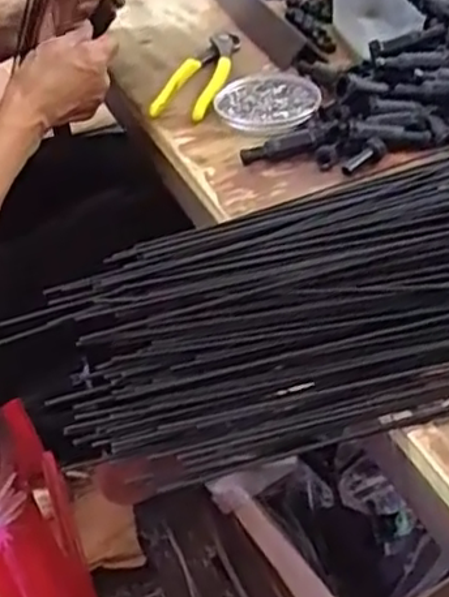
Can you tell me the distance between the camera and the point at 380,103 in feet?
2.14

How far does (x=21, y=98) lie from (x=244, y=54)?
0.752 feet

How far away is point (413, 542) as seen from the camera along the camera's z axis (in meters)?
0.97

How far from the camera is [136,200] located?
78.6 centimetres

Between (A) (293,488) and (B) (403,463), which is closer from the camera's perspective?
(B) (403,463)

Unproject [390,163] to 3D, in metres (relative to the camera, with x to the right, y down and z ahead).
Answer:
(0.127, -0.103, 0.615)

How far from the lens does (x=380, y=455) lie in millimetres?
447

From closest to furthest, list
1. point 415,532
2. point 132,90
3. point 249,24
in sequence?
point 132,90
point 249,24
point 415,532

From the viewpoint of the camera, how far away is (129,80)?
0.77 meters

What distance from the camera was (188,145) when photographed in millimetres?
654

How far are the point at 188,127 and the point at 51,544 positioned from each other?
2.234 feet

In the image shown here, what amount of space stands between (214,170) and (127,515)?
0.78 meters

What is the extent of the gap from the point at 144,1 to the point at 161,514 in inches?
27.78

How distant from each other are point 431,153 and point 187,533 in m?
0.74

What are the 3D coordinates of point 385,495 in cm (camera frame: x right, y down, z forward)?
(20.2, 24.8, 99.7)

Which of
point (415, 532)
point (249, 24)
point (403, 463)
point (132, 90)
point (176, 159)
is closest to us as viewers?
point (403, 463)

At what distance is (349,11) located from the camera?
81.1 cm

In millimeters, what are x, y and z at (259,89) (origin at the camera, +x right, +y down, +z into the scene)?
(30, -185, 706)

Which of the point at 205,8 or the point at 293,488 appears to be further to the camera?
the point at 293,488

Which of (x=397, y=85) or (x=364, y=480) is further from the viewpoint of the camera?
(x=364, y=480)

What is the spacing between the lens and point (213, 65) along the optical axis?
75.6 cm

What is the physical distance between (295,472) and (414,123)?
1.795 ft

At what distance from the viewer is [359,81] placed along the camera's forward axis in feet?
2.19
